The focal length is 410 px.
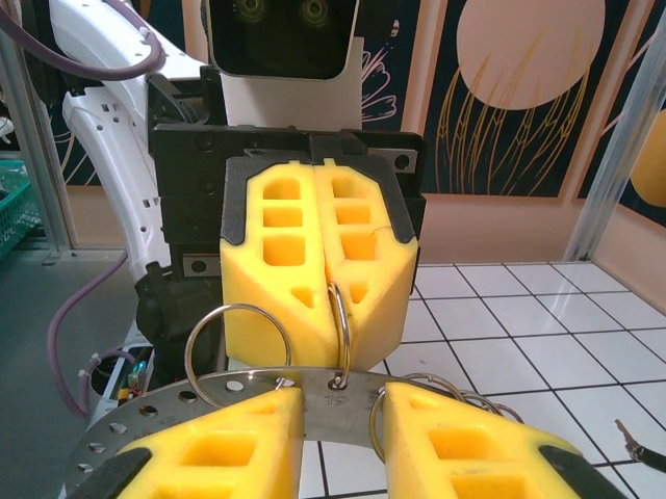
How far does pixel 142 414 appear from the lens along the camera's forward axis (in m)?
0.100

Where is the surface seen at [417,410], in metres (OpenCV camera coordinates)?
(0.016, 0.029, 0.075)

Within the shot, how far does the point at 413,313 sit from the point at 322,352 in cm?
56.2

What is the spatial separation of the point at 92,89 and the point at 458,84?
21.62 inches

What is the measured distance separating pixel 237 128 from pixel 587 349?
62.3 cm

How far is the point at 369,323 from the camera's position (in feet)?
0.299

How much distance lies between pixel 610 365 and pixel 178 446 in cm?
65.1

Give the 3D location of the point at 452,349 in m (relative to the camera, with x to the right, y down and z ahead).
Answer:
(0.164, 0.132, 0.563)

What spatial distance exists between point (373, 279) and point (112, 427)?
0.074m

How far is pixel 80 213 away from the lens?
701 mm

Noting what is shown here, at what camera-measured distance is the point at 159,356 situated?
1.405 ft

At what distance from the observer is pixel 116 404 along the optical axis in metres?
0.443

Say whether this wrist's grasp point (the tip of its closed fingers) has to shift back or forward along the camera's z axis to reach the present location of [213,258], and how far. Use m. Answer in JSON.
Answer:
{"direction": "forward", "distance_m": 0.069}

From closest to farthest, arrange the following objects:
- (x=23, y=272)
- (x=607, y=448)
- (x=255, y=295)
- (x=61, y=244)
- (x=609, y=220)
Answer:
(x=255, y=295) < (x=607, y=448) < (x=23, y=272) < (x=61, y=244) < (x=609, y=220)

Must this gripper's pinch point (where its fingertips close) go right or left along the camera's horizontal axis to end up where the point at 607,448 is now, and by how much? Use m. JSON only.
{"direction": "right", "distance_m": 0.296}

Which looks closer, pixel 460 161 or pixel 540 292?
pixel 540 292

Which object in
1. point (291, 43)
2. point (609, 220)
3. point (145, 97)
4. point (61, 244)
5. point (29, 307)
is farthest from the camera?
point (609, 220)

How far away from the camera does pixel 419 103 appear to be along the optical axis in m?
0.695

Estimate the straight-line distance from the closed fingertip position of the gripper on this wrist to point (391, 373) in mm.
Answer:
444

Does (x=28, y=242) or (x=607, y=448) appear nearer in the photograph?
(x=607, y=448)

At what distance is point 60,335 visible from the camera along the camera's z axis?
52.7 centimetres

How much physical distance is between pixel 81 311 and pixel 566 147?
87.0 centimetres

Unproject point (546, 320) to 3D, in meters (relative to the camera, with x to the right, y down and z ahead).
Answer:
(0.334, 0.104, 0.637)

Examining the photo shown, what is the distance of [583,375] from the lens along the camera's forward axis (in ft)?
1.762

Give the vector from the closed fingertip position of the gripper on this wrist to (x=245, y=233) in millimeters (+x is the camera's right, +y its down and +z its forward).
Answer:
(-24, -39, 9)

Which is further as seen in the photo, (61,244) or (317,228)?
(61,244)

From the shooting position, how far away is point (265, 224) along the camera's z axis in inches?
4.29
